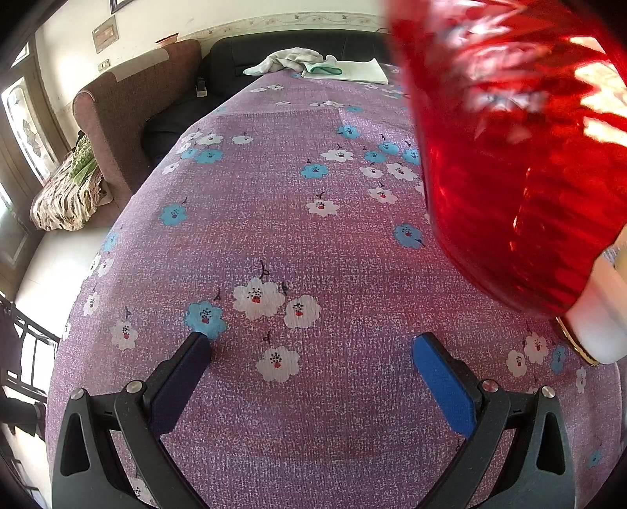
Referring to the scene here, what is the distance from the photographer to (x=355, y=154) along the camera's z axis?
20.3cm

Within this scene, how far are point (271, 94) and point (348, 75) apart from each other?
8.11 inches

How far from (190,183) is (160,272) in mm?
86

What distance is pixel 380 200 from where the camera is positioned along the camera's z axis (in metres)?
0.168

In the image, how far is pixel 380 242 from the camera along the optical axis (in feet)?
0.481

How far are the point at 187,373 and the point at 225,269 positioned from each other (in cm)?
6.5

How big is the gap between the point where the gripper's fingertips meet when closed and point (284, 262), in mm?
39

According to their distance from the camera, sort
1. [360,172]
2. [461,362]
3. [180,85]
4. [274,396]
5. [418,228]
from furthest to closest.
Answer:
[180,85], [360,172], [418,228], [274,396], [461,362]

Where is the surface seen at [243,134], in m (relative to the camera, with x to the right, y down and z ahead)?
(-0.072, -0.135, 0.219)

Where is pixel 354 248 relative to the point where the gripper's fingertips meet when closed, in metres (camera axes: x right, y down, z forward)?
(0.025, -0.044, 0.013)

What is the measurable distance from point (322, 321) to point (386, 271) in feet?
0.156

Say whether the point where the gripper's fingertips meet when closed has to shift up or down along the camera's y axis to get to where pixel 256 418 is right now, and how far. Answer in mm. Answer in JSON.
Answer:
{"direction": "down", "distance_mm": 36}

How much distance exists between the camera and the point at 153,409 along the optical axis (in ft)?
0.176

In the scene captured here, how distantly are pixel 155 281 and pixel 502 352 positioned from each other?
21.4 centimetres

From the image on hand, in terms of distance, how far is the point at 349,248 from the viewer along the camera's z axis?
0.144 meters

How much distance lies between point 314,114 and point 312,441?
30.6 cm

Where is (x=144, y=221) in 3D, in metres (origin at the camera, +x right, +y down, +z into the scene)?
(-0.130, -0.033, 0.152)

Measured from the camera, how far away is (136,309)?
114mm

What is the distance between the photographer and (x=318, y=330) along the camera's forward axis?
0.116 meters

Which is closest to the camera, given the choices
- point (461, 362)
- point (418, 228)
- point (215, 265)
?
point (461, 362)

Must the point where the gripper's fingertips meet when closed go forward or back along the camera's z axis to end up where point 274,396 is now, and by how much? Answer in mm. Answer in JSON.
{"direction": "back", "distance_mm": 32}

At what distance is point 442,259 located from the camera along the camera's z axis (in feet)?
0.459

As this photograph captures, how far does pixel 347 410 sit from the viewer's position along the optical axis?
9.4 cm

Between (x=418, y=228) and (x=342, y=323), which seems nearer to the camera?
(x=342, y=323)

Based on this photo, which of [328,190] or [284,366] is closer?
[284,366]

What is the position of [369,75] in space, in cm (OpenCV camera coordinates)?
(12.0, -39.6, 38.3)

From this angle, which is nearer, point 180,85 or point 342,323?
point 342,323
